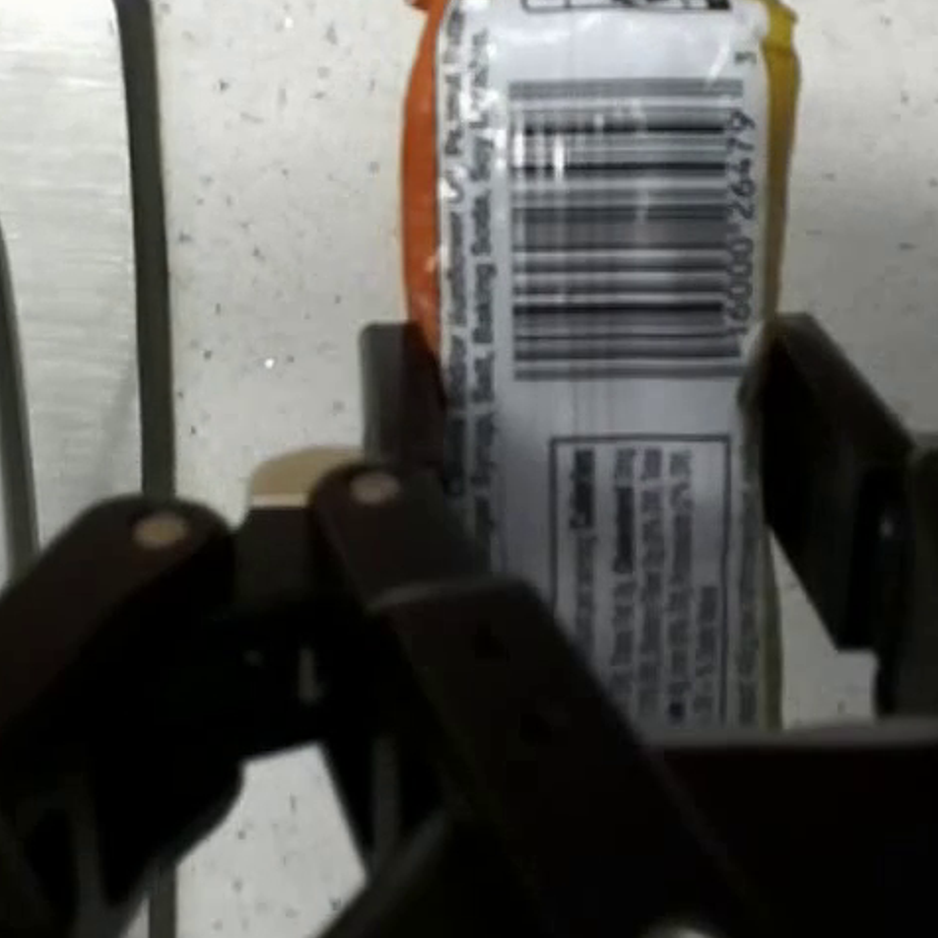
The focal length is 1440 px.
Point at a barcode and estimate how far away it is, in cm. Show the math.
Pixel: (627, 209)
Edges: (630, 79), (630, 377)
Span in the image = 377 - 79 = 298 px
Real span ≈ 3.3 cm
Depth = focal length · real span / span in the image = 1440 · 3.3 / 298 = 15.9 cm
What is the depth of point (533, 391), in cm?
16.2
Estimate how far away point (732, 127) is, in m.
0.158
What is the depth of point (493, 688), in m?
0.090
